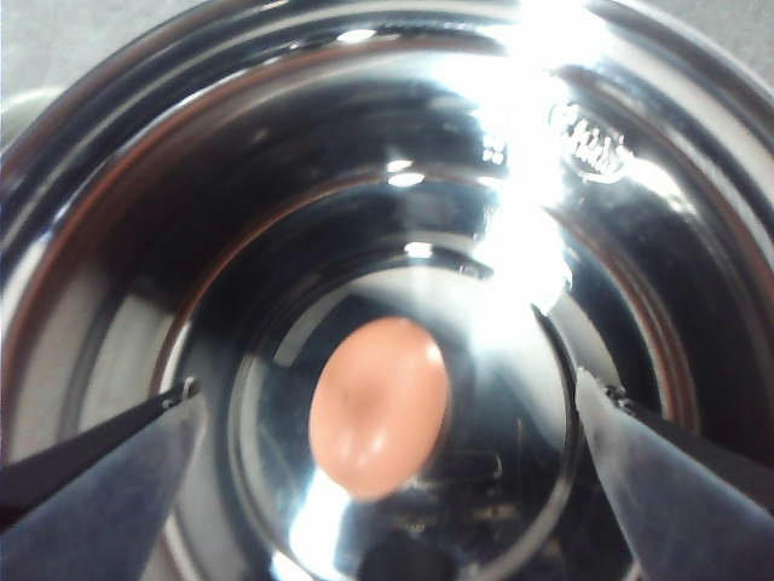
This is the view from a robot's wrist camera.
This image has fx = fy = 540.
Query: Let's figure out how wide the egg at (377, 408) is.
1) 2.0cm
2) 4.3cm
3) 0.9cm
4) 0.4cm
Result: 2) 4.3cm
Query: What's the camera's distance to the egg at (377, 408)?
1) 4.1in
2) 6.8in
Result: 2) 6.8in
